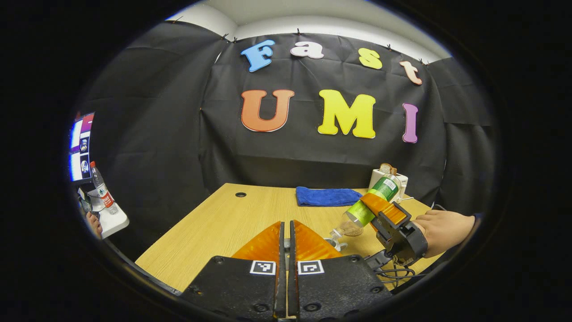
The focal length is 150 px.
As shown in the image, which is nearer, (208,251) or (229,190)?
(208,251)

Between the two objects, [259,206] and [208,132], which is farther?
[208,132]

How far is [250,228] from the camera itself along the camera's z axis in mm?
399

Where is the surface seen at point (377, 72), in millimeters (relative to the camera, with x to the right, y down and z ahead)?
(628, -713, 620)

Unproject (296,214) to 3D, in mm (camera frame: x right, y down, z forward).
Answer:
(42, 214, 511)

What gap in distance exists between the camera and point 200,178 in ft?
2.596

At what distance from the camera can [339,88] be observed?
0.689 metres

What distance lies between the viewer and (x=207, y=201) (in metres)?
0.533

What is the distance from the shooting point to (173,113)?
55.0 centimetres

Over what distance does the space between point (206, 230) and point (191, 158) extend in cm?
55.9

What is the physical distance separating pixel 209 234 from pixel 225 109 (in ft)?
2.506

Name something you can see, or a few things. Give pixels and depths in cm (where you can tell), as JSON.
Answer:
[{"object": "folded blue cloth", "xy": [328, 197], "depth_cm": 63.7}, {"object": "white toaster", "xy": [378, 176]}, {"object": "bottle", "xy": [364, 210], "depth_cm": 23.0}, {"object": "side shelf", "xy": [109, 214]}]

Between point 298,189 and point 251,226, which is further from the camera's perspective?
point 298,189

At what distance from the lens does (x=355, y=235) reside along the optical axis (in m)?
0.358

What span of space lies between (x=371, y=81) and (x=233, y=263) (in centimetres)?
106.9

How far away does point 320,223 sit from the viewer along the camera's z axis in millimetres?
447

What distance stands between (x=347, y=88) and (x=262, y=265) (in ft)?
3.053

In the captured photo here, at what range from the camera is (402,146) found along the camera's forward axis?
0.664m
